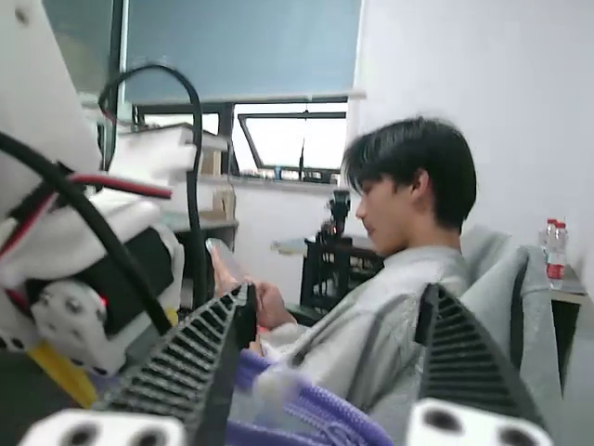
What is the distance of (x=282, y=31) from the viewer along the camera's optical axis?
7.676ft

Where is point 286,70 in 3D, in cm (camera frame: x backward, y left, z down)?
(-234.3, 10.9, -85.6)

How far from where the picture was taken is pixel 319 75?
7.391 ft

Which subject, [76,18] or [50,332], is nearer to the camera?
[50,332]

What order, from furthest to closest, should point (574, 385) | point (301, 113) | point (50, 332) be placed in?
point (301, 113), point (574, 385), point (50, 332)

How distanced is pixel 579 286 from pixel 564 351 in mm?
263

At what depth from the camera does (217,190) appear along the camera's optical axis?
8.837 ft

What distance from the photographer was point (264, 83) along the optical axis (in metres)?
2.415

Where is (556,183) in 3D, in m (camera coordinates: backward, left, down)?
(-1.723, -1.028, -0.163)

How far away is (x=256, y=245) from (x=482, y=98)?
146.1 cm

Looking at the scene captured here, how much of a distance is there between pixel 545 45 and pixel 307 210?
4.444 feet

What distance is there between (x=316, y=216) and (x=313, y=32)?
99.6cm

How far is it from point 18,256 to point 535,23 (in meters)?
2.090

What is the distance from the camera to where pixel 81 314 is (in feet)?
0.452

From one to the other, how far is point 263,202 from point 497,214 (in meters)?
1.320

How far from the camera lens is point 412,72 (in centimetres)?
200.3

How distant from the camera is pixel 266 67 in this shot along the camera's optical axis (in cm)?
240.2

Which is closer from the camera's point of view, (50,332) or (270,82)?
(50,332)

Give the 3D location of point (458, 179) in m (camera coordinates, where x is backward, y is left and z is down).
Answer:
(-0.686, -0.249, -0.071)

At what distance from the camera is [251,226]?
8.519ft

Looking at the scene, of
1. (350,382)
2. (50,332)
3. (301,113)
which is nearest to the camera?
(50,332)

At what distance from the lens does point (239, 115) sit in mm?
2498
